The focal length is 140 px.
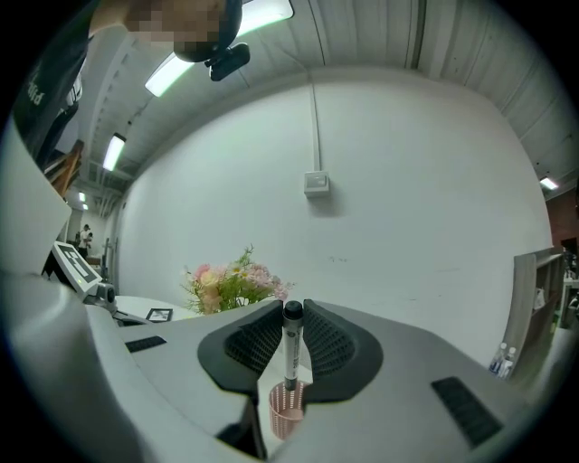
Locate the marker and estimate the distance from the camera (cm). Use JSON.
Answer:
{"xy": [291, 348], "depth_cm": 10.3}

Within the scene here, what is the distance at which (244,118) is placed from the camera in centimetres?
77.6

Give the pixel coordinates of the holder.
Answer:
(287,415)

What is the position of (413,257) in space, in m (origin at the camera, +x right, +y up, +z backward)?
(0.405, -0.083, -0.361)

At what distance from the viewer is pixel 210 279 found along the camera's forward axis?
0.237 metres

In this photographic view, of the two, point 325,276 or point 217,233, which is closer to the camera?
point 325,276

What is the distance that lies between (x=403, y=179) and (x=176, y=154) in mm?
1800

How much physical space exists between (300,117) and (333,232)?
65.8cm

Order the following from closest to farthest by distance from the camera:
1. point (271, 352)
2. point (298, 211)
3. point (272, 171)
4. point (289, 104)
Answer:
1. point (271, 352)
2. point (298, 211)
3. point (272, 171)
4. point (289, 104)

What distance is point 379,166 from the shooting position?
450 millimetres

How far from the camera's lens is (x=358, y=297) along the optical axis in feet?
1.288

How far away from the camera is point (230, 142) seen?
749mm

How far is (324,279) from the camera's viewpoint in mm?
438

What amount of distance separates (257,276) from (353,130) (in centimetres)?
70.3

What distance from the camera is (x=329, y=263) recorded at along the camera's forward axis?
0.443 meters

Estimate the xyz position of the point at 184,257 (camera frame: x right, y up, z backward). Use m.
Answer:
(-0.628, -0.147, -0.674)

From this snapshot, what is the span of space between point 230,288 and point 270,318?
22.8cm

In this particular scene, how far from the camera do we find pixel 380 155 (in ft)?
1.494

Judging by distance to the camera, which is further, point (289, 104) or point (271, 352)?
point (289, 104)
